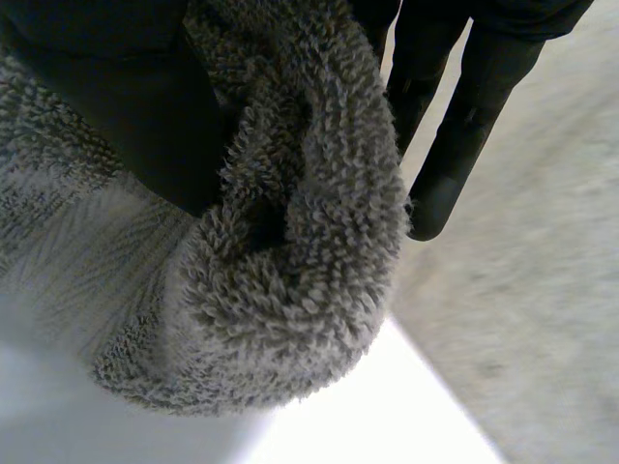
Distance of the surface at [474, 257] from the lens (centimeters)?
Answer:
about 60.7 cm
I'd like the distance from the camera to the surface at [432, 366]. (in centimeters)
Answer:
about 60.2 cm
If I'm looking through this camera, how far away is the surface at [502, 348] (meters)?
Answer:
about 0.564 m
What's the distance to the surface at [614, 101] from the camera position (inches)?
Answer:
about 22.1 in
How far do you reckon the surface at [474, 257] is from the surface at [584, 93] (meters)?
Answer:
about 0.303 m
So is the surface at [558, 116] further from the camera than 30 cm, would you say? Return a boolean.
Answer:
true
